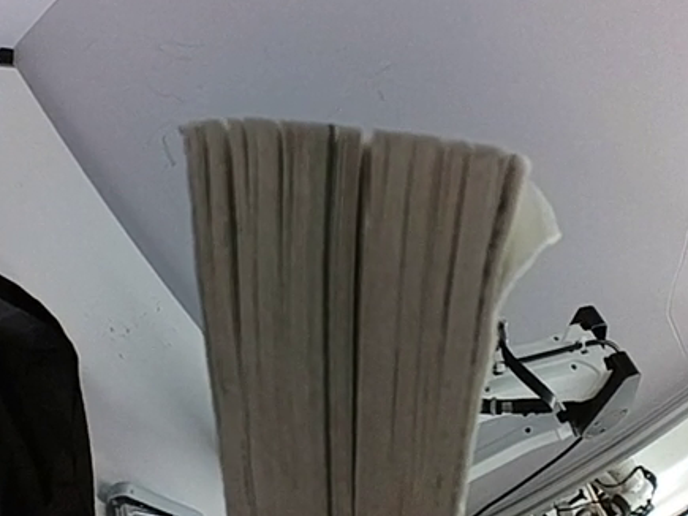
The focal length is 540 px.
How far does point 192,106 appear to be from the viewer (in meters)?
0.688

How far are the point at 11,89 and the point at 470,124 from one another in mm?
630

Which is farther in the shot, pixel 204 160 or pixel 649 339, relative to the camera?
pixel 649 339

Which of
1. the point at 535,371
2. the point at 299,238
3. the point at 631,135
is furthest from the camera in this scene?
the point at 631,135

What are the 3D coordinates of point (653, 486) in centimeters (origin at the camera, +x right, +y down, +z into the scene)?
(122.7, 91.4, 176.8)

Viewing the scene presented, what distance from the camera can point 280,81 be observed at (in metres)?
0.669

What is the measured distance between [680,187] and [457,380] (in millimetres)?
746

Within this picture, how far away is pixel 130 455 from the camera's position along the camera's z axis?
1.565 feet

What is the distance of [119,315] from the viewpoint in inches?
23.32

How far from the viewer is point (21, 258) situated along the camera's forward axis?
19.62 inches

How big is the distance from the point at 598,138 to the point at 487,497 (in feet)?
1.838

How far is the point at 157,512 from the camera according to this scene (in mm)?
429

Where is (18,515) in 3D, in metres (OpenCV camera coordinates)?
(-0.235, 0.187, 0.311)

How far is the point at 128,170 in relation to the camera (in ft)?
2.356

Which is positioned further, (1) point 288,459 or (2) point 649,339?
(2) point 649,339

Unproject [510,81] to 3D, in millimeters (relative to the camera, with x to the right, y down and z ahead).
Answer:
(210, -222, 635)

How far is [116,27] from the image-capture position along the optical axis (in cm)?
67.0

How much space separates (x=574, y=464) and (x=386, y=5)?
0.725 meters

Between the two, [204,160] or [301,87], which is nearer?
[204,160]

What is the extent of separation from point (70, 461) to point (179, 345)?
0.318 metres

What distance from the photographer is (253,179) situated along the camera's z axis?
5.5cm

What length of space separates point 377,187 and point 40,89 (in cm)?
83.6

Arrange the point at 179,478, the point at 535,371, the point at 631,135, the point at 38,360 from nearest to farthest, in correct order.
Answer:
the point at 38,360, the point at 535,371, the point at 179,478, the point at 631,135
